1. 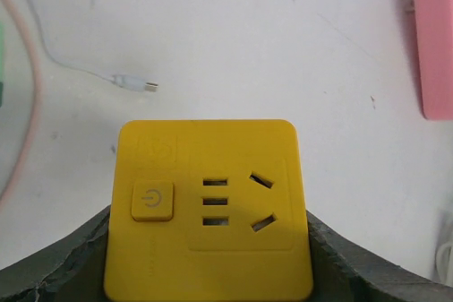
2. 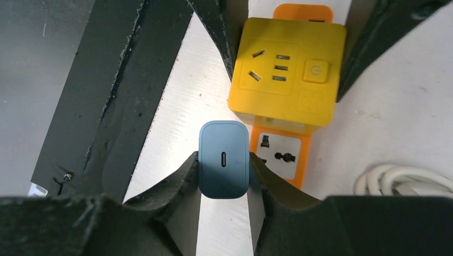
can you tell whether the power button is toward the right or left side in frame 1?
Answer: left
